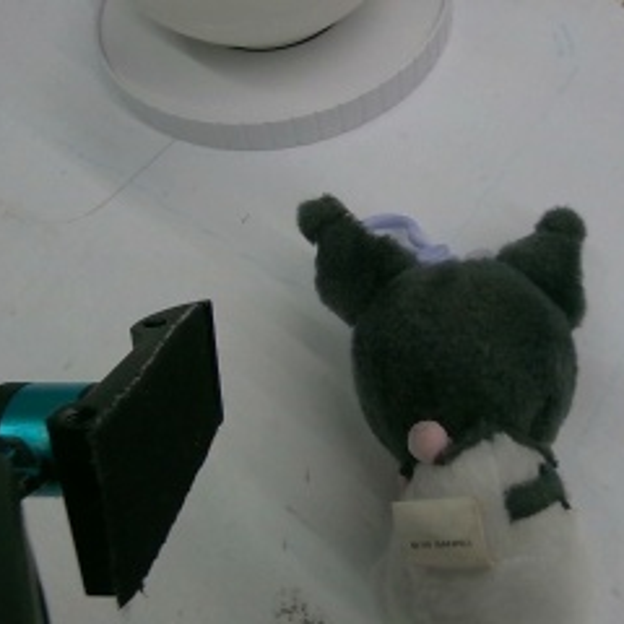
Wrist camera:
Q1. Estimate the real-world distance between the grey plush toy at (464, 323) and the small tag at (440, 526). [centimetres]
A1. around 4.9 centimetres

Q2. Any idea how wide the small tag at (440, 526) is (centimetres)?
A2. around 1.8 centimetres

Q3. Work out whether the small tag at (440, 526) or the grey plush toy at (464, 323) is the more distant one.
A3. the grey plush toy

